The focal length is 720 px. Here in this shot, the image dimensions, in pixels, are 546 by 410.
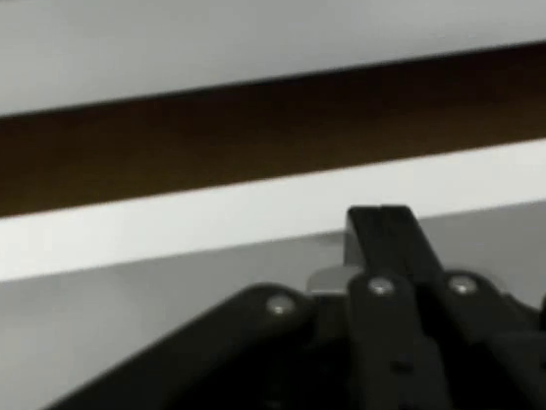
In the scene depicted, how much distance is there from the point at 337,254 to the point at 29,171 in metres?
0.202

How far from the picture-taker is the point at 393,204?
0.580 ft

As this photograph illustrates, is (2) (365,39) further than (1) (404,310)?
Yes

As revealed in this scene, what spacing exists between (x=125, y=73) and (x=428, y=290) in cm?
11.6

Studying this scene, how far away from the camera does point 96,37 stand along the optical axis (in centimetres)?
19.3

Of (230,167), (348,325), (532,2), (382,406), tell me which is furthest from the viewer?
(230,167)

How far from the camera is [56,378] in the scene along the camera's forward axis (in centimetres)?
20.4

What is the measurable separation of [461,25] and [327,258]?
8.4cm

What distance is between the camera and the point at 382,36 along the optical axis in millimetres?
211

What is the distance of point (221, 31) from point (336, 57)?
37 millimetres

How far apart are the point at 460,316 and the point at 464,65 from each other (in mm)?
258

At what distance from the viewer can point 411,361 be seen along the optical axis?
100 millimetres

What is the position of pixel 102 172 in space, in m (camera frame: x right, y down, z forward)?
(-0.079, -0.015, 0.331)

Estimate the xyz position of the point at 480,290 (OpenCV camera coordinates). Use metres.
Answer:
(0.036, 0.015, 0.129)

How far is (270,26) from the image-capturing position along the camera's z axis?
0.200 metres

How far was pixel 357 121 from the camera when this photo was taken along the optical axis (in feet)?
1.115

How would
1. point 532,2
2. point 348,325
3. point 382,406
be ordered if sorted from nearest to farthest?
1. point 382,406
2. point 348,325
3. point 532,2

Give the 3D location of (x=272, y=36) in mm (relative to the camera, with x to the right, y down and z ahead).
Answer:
(0, -48, 204)

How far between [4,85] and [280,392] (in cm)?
12.8

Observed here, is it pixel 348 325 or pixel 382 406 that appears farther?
pixel 348 325

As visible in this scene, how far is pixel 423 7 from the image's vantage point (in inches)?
8.04

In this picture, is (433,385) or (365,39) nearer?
(433,385)

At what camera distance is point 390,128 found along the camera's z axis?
0.337 metres
